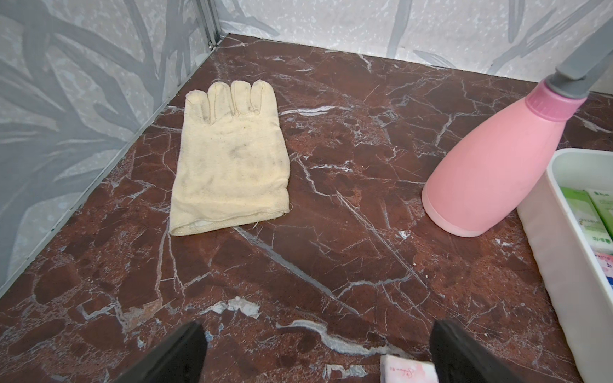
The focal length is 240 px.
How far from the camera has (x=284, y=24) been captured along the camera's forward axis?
0.51m

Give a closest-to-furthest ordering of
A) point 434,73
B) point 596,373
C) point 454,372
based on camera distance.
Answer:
point 454,372, point 596,373, point 434,73

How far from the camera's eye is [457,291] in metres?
0.23

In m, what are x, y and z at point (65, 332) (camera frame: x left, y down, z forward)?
(0.212, 0.117, 0.217)

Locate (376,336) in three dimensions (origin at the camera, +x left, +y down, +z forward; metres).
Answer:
(-0.064, 0.124, 0.211)

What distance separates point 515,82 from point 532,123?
1.222 ft

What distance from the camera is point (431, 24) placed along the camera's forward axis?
0.44 meters

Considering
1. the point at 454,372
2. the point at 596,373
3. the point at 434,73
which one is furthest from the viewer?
the point at 434,73

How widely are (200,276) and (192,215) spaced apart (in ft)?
0.20

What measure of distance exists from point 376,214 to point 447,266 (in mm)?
90

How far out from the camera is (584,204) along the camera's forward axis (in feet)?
0.81

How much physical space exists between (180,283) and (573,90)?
34.8 cm

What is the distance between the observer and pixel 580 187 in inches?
10.69

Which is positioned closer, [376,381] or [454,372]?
[454,372]

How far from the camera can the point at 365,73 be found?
44.0 cm

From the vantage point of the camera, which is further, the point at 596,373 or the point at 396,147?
the point at 396,147

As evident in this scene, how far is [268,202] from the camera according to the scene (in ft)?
0.90

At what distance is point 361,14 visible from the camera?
0.46 metres

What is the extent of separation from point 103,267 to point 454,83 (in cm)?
56.9

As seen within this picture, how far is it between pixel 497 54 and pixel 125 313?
0.68 meters

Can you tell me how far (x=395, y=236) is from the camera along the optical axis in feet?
0.87

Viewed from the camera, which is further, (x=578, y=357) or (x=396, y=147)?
(x=396, y=147)

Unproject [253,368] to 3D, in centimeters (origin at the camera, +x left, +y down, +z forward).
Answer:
(4.4, 14.0, 20.0)
